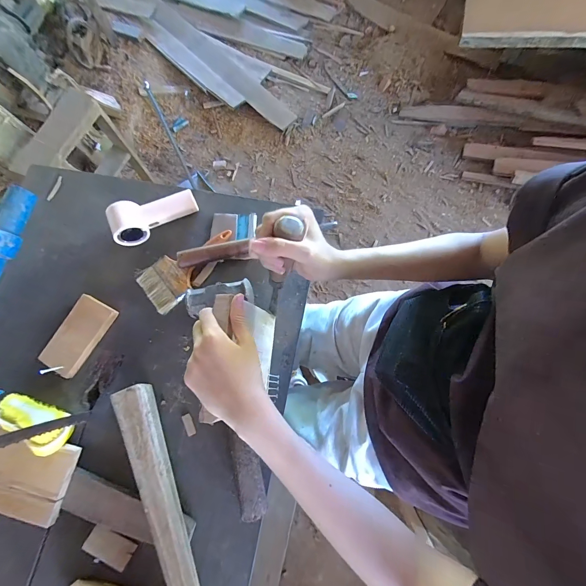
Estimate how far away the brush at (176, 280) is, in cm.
53.7
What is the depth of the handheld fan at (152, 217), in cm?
54.5
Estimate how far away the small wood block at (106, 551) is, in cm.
42.8
